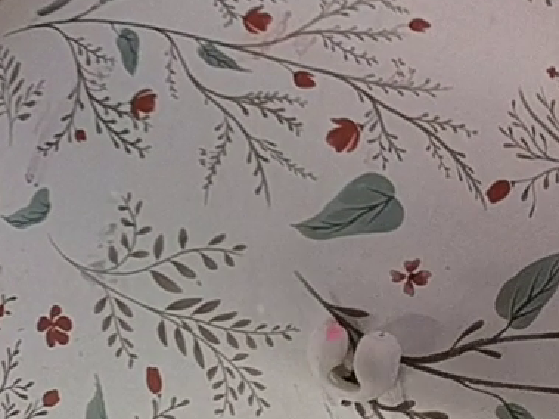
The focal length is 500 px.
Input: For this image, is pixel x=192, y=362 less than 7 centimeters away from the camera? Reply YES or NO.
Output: NO
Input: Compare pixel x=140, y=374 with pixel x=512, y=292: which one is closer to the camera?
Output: pixel x=512, y=292
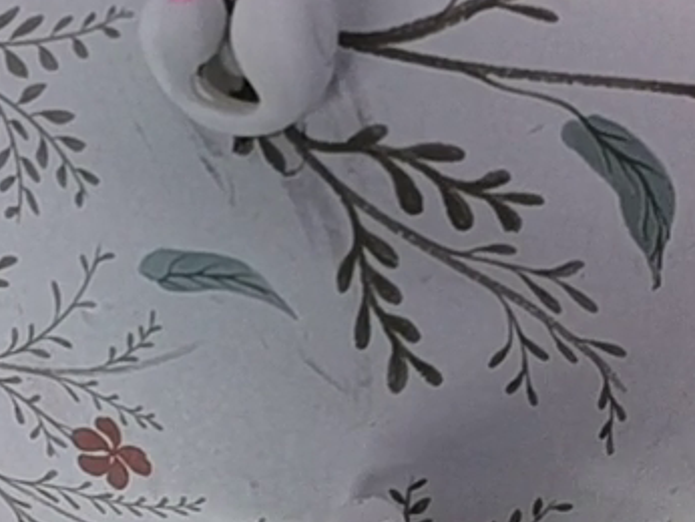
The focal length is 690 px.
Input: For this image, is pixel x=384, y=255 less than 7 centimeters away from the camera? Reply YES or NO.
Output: NO
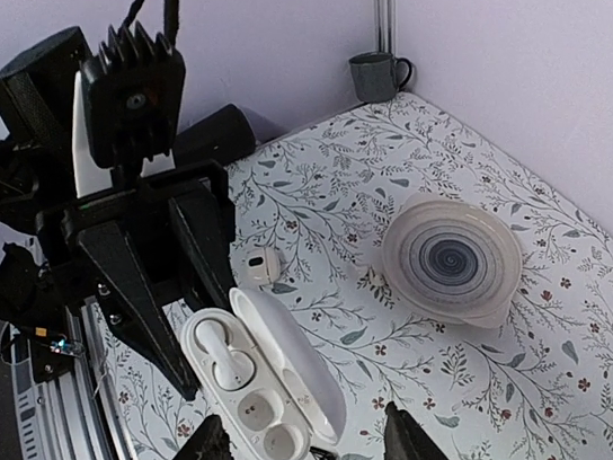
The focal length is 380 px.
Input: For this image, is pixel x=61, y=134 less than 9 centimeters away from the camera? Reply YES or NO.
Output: NO
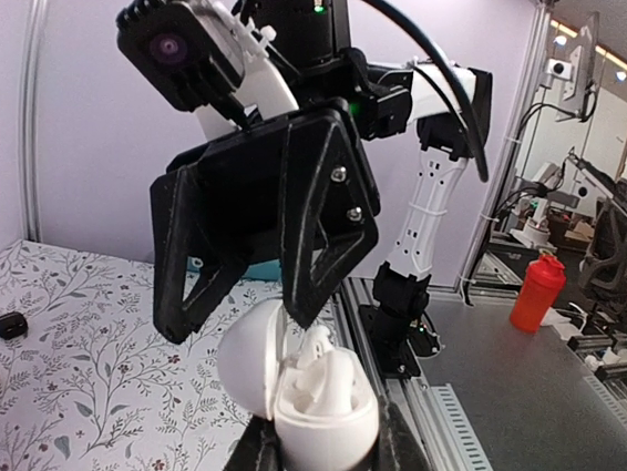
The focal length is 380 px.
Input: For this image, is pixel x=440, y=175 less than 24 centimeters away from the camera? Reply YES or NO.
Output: NO
